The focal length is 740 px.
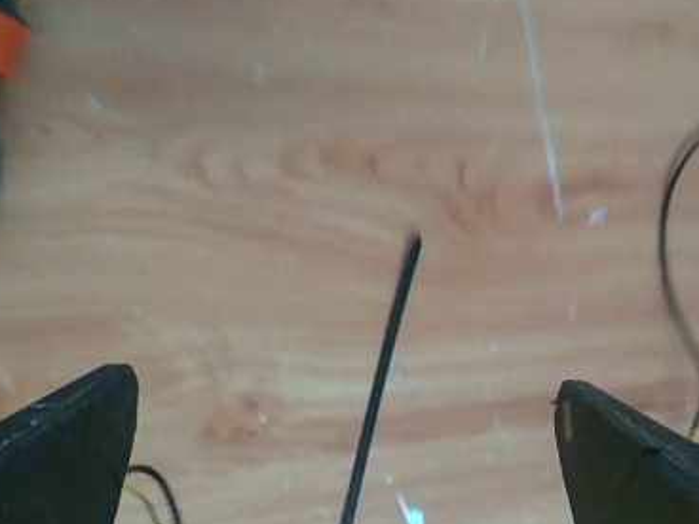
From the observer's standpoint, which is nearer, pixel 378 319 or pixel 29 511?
pixel 29 511

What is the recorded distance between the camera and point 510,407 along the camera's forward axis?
32.3 cm

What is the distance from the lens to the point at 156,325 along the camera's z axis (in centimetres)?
27.8

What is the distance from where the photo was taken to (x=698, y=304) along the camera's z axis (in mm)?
360

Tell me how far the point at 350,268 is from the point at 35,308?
0.396 ft

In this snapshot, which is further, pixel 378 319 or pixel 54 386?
pixel 378 319

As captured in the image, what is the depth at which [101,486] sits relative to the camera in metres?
0.129

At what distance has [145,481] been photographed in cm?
27.3

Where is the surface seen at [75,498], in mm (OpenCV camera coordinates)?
(-44, 38, 116)

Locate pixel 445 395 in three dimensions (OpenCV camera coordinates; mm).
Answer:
(41, 57, 314)

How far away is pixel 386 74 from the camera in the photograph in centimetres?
31.5

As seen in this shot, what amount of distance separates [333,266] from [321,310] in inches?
0.72

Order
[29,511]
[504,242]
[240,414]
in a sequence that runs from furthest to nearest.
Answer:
[504,242]
[240,414]
[29,511]

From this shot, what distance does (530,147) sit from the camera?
0.335m

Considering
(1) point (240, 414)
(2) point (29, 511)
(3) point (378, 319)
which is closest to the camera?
(2) point (29, 511)

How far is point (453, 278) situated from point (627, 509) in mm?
213

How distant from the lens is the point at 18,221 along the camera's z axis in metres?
0.265

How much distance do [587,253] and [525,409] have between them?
7.8 centimetres

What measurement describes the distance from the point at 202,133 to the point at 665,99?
0.734 feet

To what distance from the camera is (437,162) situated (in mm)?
320

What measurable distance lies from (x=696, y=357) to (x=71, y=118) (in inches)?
11.83

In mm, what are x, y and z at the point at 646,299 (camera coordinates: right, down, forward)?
(141, 18, 351)

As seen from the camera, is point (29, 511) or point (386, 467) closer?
point (29, 511)
